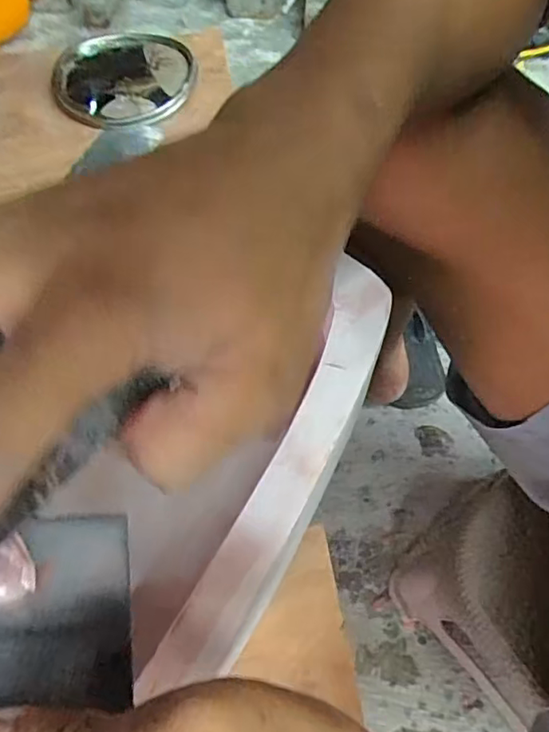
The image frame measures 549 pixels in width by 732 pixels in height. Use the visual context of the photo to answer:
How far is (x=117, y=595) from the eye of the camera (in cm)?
17.0

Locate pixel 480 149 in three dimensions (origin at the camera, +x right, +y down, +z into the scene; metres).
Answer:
(0.112, -0.117, 0.303)

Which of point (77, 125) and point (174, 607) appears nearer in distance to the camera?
point (174, 607)

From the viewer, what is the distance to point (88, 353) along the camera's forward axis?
12.4cm

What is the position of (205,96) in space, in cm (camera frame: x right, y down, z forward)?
(-7.7, -30.1, 62.5)

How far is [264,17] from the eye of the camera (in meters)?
1.254

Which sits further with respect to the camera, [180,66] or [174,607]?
[180,66]

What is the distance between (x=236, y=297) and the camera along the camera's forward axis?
142 millimetres

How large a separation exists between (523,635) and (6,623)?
41.3cm

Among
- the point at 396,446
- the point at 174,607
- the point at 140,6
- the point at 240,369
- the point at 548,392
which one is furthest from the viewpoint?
the point at 140,6

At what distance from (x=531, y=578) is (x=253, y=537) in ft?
1.033

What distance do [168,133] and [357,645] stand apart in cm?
58.1

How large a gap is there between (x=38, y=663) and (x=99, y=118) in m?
0.574

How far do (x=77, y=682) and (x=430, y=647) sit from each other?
534 millimetres

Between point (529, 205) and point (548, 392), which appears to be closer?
point (529, 205)

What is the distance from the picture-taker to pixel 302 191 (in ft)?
0.542

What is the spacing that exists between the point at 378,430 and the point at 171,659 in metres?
0.511

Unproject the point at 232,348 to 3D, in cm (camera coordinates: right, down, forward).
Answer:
(-1.1, -0.4, 14.3)

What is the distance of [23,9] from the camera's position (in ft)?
3.901

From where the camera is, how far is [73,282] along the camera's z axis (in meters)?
0.125

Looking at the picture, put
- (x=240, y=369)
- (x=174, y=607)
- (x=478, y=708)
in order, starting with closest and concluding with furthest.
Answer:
(x=240, y=369) < (x=174, y=607) < (x=478, y=708)

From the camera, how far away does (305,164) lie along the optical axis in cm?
16.9

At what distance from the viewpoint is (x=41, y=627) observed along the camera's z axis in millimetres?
152
